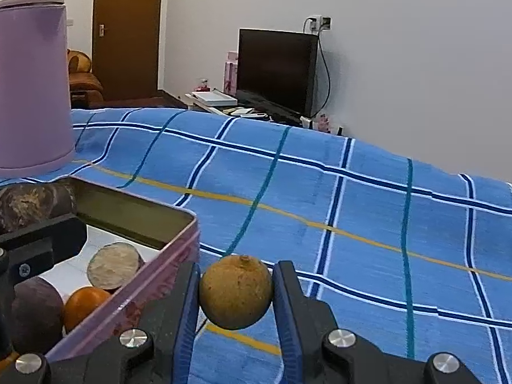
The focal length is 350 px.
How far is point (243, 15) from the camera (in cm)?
243.1
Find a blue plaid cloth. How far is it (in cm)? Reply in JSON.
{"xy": [400, 245], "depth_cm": 30.6}
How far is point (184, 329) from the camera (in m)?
0.09
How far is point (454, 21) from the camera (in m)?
1.05
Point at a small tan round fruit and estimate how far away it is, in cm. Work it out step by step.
Location: (236, 290)
Opposite edges: (236, 254), (236, 330)
Size in pixels = 330 - 254 = 76 px
Physical size ≈ 2.5 cm
Depth = focal length * physical size / size in pixels = 350 * 2.5 / 76 = 11.5 cm
